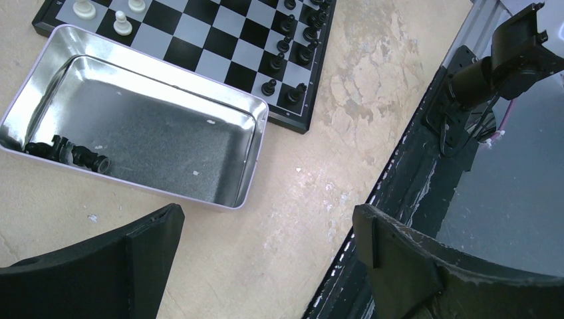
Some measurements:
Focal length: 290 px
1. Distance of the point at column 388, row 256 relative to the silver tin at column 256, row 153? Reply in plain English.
Taking depth into account, the silver tin at column 256, row 153 and the point at column 388, row 256 are 0.198 metres apart.
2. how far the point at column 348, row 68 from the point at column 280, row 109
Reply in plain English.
The point at column 280, row 109 lies at a distance from the point at column 348, row 68 of about 0.139 metres.
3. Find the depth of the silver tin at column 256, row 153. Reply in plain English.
Seen from the camera, the silver tin at column 256, row 153 lies at a depth of 0.289 metres.
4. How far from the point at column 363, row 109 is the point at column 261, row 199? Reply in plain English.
In the real scene, the point at column 261, row 199 and the point at column 363, row 109 are separated by 0.195 metres, point to point.
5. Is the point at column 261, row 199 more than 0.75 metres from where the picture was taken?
no
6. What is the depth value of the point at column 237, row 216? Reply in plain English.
The scene depth at the point at column 237, row 216 is 0.302 metres.
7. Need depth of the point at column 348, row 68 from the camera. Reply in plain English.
The point at column 348, row 68 appears at a camera distance of 0.404 metres.
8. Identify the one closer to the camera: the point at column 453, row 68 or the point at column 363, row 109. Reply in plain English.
Comparing how far the point at column 453, row 68 and the point at column 363, row 109 are from the camera, the nearer is the point at column 363, row 109.
